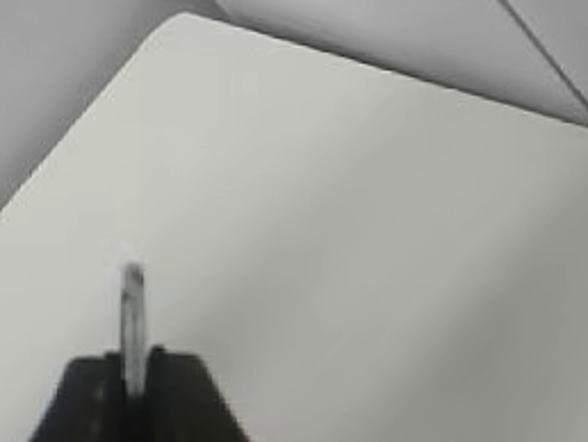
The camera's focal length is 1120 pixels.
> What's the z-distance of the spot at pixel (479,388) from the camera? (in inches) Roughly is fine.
Approximately 14in.
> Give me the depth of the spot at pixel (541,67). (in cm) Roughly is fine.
Somewhere near 40cm.
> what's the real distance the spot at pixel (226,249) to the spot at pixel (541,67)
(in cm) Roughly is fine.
Just about 18cm.
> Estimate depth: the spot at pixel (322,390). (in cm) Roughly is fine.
41cm or so.
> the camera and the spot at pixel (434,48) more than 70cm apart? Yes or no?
no
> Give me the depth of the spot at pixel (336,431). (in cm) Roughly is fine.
That's 39cm.
